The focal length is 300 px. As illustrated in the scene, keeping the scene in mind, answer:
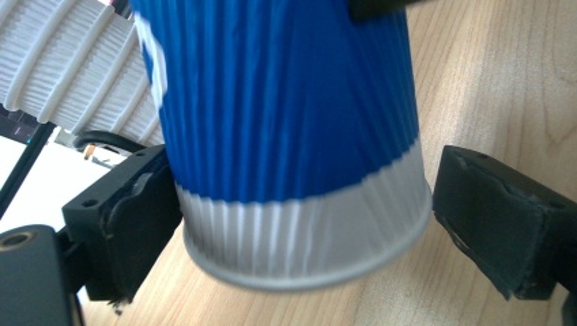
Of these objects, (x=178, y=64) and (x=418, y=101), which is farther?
(x=418, y=101)

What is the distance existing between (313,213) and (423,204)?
0.028 meters

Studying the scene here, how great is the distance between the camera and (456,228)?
87 mm

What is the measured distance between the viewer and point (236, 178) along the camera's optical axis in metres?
0.067

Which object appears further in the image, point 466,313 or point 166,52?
point 466,313

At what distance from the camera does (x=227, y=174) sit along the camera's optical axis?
6.7cm

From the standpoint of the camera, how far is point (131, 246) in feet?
0.231

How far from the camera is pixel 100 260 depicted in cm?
6.5

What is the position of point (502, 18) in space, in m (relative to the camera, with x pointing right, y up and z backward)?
(0.115, 0.077, -0.155)

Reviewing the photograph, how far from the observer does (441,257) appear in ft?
0.409

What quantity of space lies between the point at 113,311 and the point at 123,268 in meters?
0.349

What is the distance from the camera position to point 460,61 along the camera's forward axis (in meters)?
0.161

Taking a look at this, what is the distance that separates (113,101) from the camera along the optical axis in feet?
0.504

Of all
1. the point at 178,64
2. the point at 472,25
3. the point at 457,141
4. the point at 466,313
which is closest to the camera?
the point at 178,64

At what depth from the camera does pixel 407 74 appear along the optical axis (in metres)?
0.066

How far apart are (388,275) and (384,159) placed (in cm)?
9.1

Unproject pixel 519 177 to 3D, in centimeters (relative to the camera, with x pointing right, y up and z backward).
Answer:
(5.7, -0.4, -7.2)

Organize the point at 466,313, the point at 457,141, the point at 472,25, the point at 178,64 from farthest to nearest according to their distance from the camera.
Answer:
the point at 472,25
the point at 457,141
the point at 466,313
the point at 178,64

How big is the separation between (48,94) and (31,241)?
113mm

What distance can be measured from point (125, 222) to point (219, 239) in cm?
2.3

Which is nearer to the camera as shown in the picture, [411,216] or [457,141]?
[411,216]

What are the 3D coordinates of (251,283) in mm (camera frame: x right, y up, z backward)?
(-9, -31, -76)

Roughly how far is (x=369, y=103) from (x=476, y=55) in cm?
13.5
